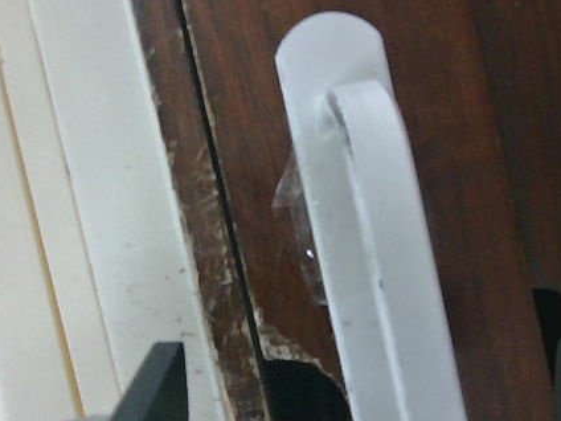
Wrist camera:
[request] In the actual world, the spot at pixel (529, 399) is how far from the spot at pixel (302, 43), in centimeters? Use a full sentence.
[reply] The vector from the spot at pixel (529, 399) to the spot at pixel (302, 43) has a length of 12.0 centimeters.
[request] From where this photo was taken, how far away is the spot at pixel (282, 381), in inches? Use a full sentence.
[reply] From the viewpoint of this photo, the spot at pixel (282, 381) is 6.9 inches away.
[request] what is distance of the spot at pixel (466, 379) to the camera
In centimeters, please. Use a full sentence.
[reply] The distance from the camera to the spot at pixel (466, 379) is 17.4 centimeters.
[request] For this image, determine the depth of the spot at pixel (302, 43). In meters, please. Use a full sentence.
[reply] The range from the camera to the spot at pixel (302, 43) is 0.162 meters.
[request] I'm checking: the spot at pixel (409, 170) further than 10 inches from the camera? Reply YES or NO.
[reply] NO.
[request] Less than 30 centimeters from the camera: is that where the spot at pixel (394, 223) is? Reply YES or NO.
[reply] YES.
